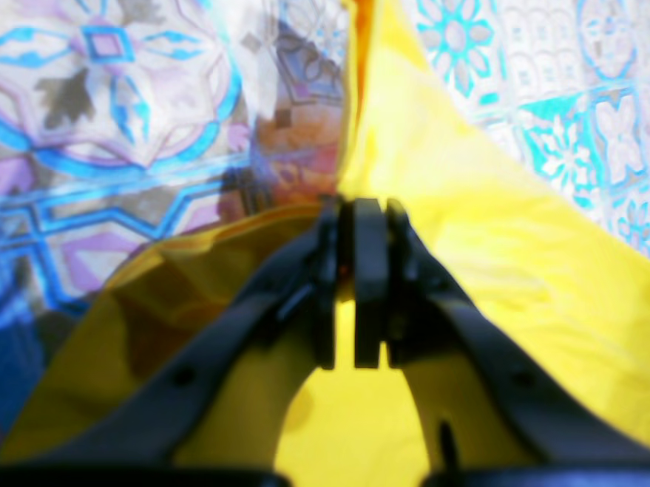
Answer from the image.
Of the spot at pixel 615,151 and the spot at pixel 46,199, nearest the camera position is the spot at pixel 46,199.
The distance from the camera to the spot at pixel 347,399 is 0.169m.
Of the spot at pixel 433,295 and the spot at pixel 605,218, the one sitting further away is the spot at pixel 605,218.
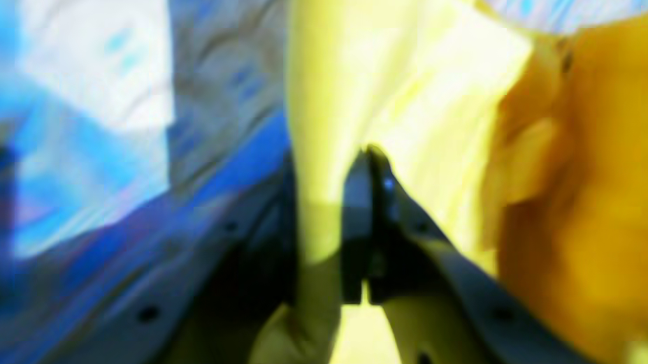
Of the spot at pixel 17,281 and the spot at pixel 361,347, nearest the camera position is the spot at pixel 17,281.
The distance from the camera to the spot at pixel 91,264 is 0.106m.
Of the spot at pixel 101,62 and the spot at pixel 236,123, the one sitting further away is the spot at pixel 236,123.
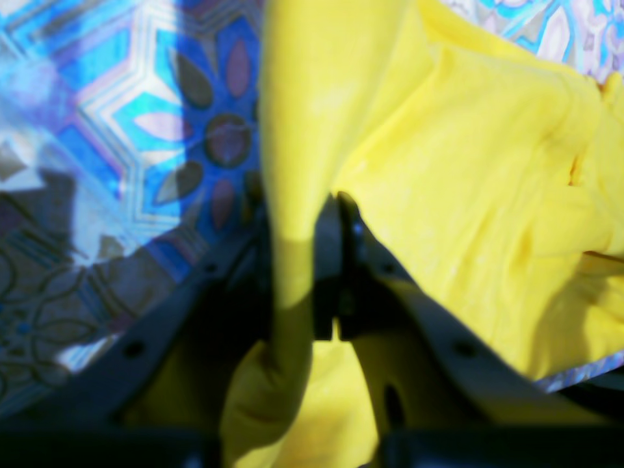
Of the spot at pixel 383,154 and the spot at pixel 266,270, nearest the camera position is the spot at pixel 266,270.
The distance from the camera to the spot at pixel 476,36 is 0.161m.
Of the spot at pixel 56,202 and the spot at pixel 250,79, the one sitting further away is the spot at pixel 250,79.
